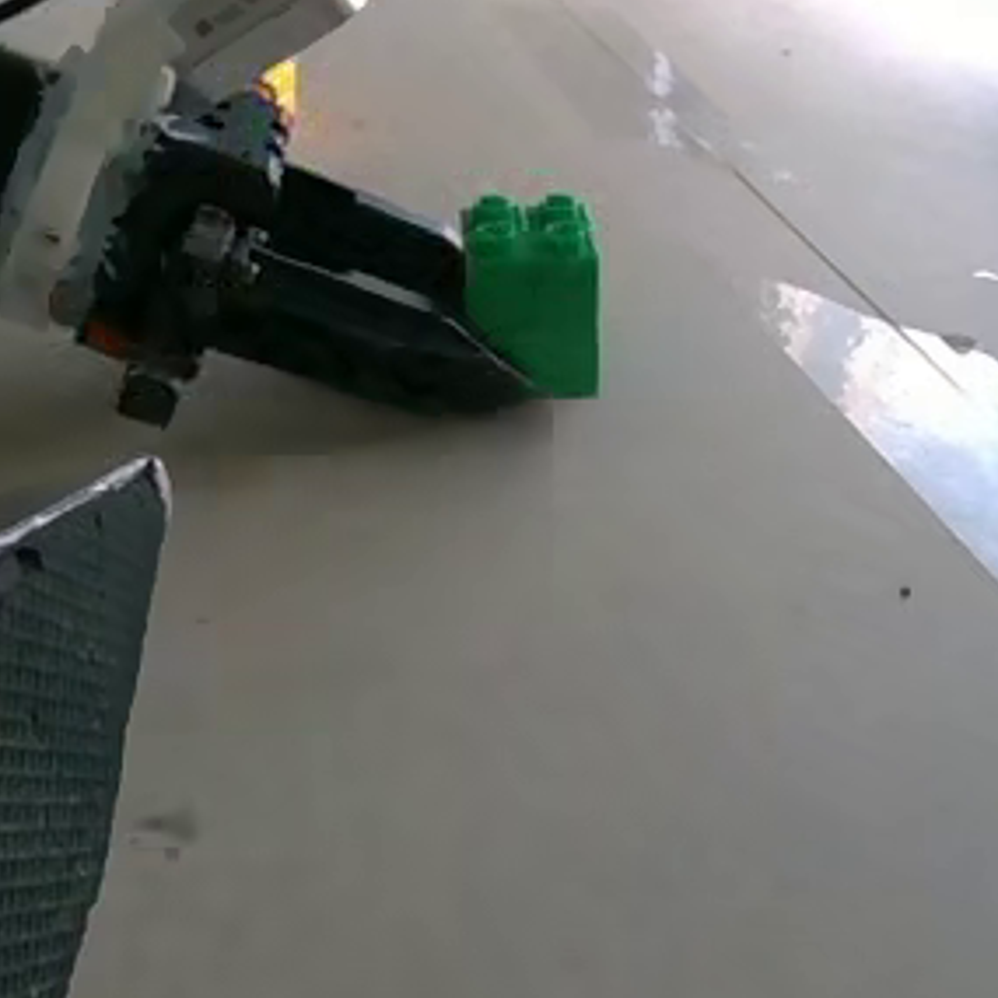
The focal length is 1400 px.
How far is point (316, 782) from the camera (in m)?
0.24
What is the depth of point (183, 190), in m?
0.30
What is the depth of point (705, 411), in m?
0.36
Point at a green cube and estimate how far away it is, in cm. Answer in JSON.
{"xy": [534, 292], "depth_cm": 34.2}
